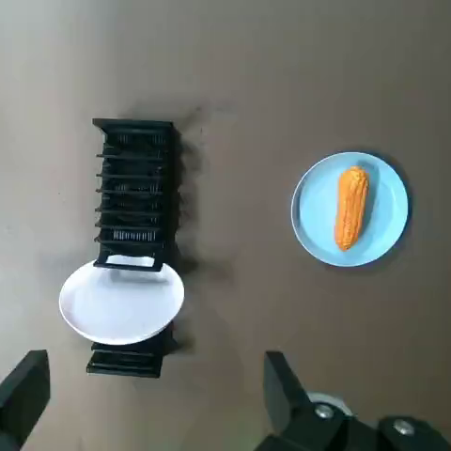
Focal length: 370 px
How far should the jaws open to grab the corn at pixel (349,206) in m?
roughly 0.040 m
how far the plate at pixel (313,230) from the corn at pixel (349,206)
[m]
It's about 0.071 m.
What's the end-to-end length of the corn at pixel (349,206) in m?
Around 0.131 m long.
